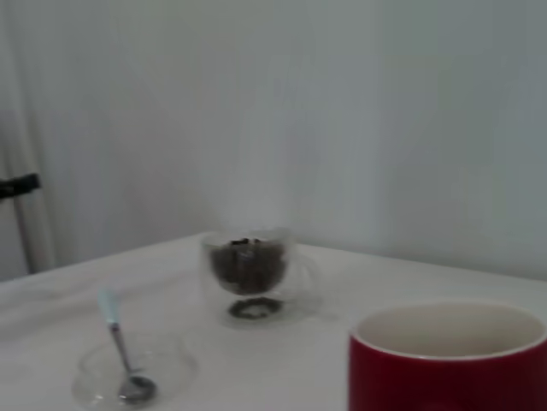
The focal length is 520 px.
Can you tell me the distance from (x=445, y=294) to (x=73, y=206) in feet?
3.587

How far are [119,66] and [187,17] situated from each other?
0.253 m

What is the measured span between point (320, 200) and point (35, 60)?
94.5 centimetres

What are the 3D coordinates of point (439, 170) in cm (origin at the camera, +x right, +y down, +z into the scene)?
(17.7, -4.0, 57.4)

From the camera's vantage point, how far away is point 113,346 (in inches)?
17.86

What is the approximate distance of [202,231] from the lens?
944 mm

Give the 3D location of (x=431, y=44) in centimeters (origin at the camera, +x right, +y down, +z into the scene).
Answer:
(15.9, -17.0, 54.8)

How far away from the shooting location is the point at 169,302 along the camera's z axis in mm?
562

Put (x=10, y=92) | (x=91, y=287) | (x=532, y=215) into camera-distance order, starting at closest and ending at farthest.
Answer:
1. (x=532, y=215)
2. (x=91, y=287)
3. (x=10, y=92)

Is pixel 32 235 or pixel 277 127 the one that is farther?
pixel 32 235

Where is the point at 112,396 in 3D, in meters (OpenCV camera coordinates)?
(-0.117, 0.133, 0.368)

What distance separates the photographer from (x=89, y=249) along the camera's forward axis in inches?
52.75

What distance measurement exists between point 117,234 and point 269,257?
2.699 ft

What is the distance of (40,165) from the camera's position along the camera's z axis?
1.439 metres

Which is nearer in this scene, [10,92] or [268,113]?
[268,113]

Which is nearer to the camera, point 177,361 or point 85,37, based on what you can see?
point 177,361

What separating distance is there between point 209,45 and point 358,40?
0.285 meters

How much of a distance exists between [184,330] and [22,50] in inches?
45.19

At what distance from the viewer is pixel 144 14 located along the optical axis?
912 millimetres

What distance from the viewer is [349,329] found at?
442 millimetres

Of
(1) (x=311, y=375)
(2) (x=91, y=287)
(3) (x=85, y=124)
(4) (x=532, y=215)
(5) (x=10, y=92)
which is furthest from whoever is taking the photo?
(5) (x=10, y=92)

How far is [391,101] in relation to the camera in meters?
0.598

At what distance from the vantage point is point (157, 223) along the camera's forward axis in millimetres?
1059
